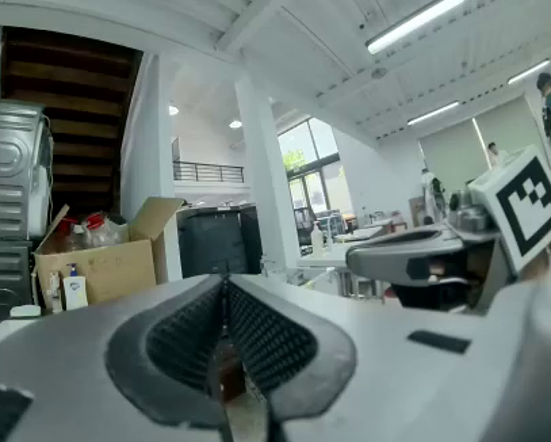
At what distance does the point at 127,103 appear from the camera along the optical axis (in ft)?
4.632

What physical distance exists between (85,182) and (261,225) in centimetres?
221.9

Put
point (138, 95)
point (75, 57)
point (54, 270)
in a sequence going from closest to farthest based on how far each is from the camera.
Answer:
point (54, 270) → point (75, 57) → point (138, 95)

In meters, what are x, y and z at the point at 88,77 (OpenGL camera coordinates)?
(-1.608, 1.211, -1.002)

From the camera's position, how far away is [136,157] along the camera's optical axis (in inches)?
63.77

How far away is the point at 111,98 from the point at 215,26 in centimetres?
126.2

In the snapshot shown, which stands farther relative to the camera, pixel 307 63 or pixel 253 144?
pixel 307 63

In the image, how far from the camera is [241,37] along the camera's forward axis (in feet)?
4.193

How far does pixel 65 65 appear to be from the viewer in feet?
2.653

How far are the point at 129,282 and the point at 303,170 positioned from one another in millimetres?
5845

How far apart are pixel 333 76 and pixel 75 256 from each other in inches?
130.05

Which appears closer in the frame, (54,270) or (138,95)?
(54,270)

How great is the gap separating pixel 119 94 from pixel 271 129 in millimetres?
1545

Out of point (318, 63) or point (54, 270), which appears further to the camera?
point (318, 63)

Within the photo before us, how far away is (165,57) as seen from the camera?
3.884 ft

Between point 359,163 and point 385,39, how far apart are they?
4542mm

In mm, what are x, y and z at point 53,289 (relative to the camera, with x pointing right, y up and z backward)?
(-831, -343, -520)

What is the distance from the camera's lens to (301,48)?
1784mm

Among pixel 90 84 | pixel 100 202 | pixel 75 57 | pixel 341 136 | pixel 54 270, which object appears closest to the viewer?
pixel 54 270

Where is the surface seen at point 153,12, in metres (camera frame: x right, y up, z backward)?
(-0.846, 1.573, -0.845)

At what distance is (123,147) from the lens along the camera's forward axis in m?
1.972

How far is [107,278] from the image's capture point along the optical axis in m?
0.731

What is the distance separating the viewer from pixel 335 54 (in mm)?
1976
